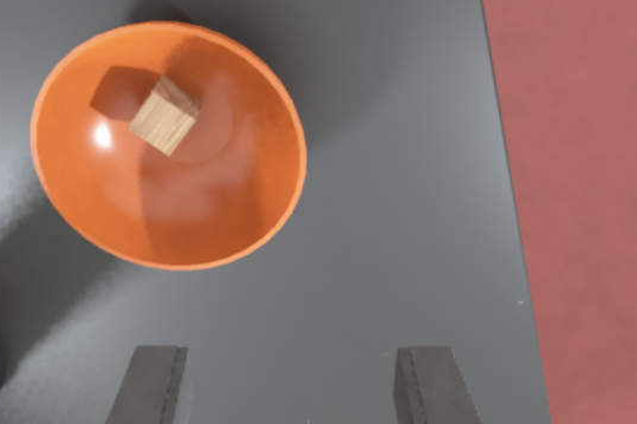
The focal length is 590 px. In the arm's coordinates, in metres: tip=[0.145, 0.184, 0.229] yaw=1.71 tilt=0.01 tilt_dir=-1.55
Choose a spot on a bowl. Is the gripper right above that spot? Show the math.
Bowl: pixel (184, 189)
Going straight down, the gripper lands at: (295, 22)
Error right in the picture ≈ -0.069 m
Error up in the picture ≈ -0.103 m
Picture right, in the arm's axes = (cos(yaw), sin(yaw)) = (cos(1.71), sin(1.71)) = (-0.139, 0.990)
Picture up, in the arm's axes = (-sin(yaw), cos(yaw)) = (-0.990, -0.139)
Move = error right * picture right + error up * picture up = -0.069 * (-0.139, 0.990) + (-0.103) * (-0.990, -0.139) = (0.112, -0.054) m
New position = tip + move = (0.145, 0.184) + (0.112, -0.054) = (0.257, 0.130) m
Length of the move = sqrt(0.112^2 + (-0.054)^2) = 0.124 m
Lined up (within 0.02 m)? 0.124 >= 0.02, so no
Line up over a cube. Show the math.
Cube: pixel (166, 116)
Going straight down, the gripper lands at: (295, 22)
Error right in the picture ≈ -0.071 m
Error up in the picture ≈ -0.044 m
Picture right, in the arm's axes = (cos(yaw), sin(yaw)) = (cos(1.71), sin(1.71)) = (-0.139, 0.990)
Picture up, in the arm's axes = (-sin(yaw), cos(yaw)) = (-0.990, -0.139)
Move = error right * picture right + error up * picture up = -0.071 * (-0.139, 0.990) + (-0.044) * (-0.990, -0.139) = (0.053, -0.064) m
New position = tip + move = (0.145, 0.184) + (0.053, -0.064) = (0.198, 0.120) m
Length of the move = sqrt(0.053^2 + (-0.064)^2) = 0.083 m
Already lined up (within 0.02 m)? 0.083 >= 0.02, so no
